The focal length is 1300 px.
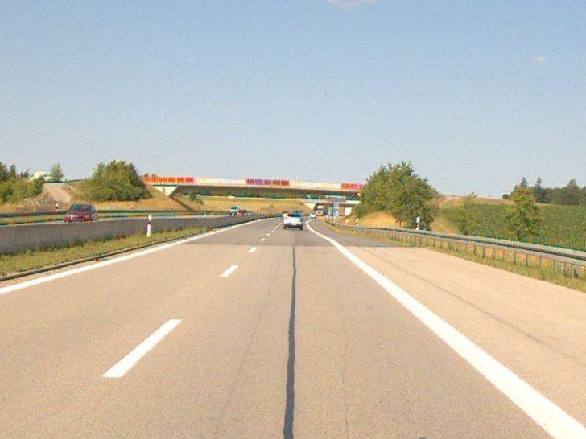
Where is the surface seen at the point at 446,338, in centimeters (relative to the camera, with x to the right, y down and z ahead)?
(184, 136, 1554)

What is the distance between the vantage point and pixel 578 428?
910 centimetres

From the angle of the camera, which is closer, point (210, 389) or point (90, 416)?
point (90, 416)

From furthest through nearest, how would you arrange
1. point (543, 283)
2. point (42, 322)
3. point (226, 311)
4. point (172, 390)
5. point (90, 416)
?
point (543, 283)
point (226, 311)
point (42, 322)
point (172, 390)
point (90, 416)

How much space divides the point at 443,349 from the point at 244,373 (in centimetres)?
301

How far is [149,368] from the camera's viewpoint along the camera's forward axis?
40.5ft

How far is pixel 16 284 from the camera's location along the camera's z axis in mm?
25140

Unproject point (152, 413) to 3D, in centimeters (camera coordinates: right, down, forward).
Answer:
(-104, 138, 974)

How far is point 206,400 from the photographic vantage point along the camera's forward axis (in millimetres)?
10338

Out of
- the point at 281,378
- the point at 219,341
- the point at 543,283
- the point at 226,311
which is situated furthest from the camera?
the point at 543,283

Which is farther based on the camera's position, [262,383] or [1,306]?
[1,306]

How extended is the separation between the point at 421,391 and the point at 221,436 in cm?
274

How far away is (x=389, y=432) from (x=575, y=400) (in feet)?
7.11

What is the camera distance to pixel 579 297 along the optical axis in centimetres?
2295

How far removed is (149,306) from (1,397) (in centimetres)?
930

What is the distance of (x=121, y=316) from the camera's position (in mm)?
18340

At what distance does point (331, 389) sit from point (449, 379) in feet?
4.26

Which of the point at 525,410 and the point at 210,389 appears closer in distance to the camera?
the point at 525,410

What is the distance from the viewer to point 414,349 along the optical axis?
564 inches

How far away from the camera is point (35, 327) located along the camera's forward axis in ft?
53.7

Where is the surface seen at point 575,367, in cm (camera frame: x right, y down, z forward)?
(282, 140, 1290)

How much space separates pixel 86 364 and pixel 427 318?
22.7 ft

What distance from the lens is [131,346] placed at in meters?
14.4
